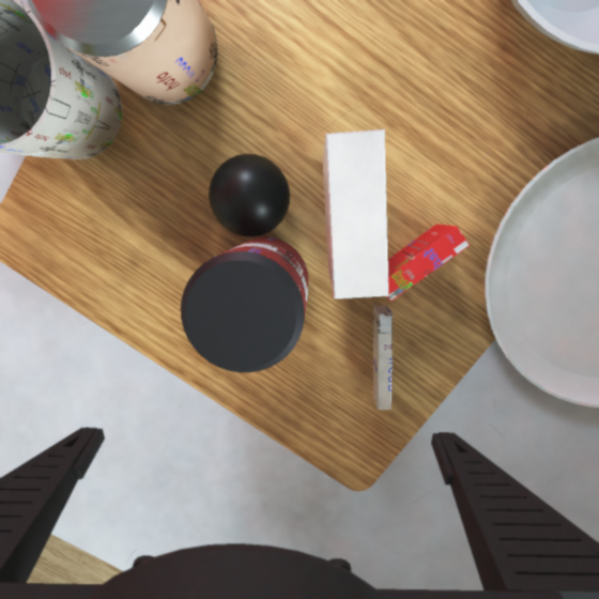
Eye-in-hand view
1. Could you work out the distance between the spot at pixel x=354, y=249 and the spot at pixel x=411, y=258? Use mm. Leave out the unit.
81
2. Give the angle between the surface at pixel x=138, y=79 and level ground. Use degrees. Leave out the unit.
90
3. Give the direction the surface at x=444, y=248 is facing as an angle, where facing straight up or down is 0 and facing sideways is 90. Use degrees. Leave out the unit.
0
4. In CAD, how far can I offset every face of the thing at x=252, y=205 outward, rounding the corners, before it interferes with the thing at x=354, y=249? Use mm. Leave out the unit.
24
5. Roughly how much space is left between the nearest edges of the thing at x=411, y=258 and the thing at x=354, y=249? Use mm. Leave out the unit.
5
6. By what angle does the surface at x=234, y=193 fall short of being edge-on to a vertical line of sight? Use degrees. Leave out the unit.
79
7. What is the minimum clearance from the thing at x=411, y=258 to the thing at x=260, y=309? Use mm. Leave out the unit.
47
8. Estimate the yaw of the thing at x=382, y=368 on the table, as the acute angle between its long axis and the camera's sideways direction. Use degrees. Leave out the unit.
88
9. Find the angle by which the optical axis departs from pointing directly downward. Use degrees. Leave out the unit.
12
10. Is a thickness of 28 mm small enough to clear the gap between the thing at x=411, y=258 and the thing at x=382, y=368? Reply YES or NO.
NO
